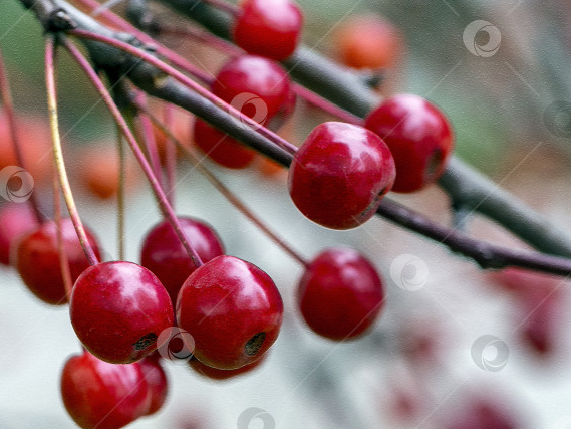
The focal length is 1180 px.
Query: Determine the physical width of the red crabapple seen at (340,175). In millimeters, please.
Result: 12 millimetres
Query: From the camera, how far is the red crabapple seen at (340,175)?
a: 228 millimetres
b: 398 millimetres
c: 696 millimetres
d: 130 millimetres
Result: d
